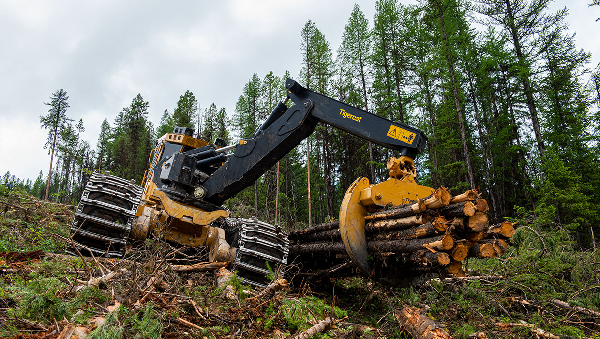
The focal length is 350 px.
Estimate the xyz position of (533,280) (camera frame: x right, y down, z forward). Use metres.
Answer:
(4.27, 2.03, 6.32)

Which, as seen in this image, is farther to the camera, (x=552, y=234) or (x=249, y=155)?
(x=552, y=234)

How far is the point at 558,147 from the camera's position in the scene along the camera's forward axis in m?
19.7

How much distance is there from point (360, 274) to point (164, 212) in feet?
11.8

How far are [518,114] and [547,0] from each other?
33.0ft

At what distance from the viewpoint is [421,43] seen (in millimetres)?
20891

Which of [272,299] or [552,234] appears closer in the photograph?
[272,299]

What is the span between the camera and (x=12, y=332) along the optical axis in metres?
2.43

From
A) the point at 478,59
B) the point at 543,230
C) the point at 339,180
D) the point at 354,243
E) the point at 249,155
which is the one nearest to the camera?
the point at 354,243

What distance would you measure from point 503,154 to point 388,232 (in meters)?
25.5

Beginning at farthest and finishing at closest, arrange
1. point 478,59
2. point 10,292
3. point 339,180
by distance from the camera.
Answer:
point 339,180 → point 478,59 → point 10,292

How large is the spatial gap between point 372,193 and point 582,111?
901 inches

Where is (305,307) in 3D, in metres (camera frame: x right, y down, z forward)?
(0.06, 1.57, 3.92)

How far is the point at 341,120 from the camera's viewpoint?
18.5ft

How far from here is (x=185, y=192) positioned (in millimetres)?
6453

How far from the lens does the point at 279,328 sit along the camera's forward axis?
11.6ft

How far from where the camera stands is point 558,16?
55.9 ft

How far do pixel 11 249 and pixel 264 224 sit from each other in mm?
4081

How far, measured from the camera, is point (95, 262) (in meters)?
3.64

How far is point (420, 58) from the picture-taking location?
2105 cm

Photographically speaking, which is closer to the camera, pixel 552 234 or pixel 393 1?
pixel 552 234

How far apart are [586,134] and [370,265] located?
2174cm

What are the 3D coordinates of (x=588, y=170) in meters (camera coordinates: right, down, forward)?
(16.08, 0.07, 19.27)
